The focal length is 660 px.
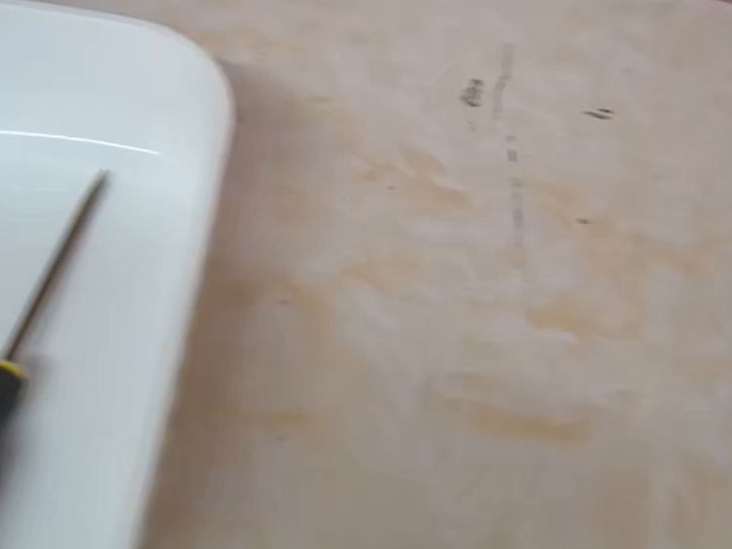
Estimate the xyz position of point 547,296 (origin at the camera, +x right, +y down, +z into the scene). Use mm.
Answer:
(86, 9, 304)

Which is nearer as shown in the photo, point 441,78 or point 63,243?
point 63,243

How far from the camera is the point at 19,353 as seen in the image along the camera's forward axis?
0.269 meters

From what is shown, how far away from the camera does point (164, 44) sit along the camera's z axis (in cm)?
27.7

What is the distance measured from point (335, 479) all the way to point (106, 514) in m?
0.081

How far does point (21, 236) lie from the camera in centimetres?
29.5

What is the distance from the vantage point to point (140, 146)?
309mm

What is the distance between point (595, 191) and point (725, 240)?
7.0 cm

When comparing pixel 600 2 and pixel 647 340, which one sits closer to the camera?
pixel 647 340

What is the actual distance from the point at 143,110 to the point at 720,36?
37.4 centimetres

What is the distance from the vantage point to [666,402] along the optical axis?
28.1cm

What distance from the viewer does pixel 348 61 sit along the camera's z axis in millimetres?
386

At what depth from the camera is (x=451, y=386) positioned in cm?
27.6

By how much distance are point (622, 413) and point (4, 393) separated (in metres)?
0.244

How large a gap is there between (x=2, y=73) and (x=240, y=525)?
0.677 feet

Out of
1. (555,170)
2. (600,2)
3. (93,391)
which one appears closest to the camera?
(93,391)

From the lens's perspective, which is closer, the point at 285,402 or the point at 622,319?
the point at 285,402

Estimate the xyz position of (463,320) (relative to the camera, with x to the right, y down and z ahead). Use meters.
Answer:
(0.044, 0.019, 0.293)

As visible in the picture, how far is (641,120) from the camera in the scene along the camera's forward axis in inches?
14.80

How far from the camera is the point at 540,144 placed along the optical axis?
1.174 feet

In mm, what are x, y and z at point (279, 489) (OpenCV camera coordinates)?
(-31, 74, 250)

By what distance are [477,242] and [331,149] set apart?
0.290 feet

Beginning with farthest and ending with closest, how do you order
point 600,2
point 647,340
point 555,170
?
point 600,2
point 555,170
point 647,340
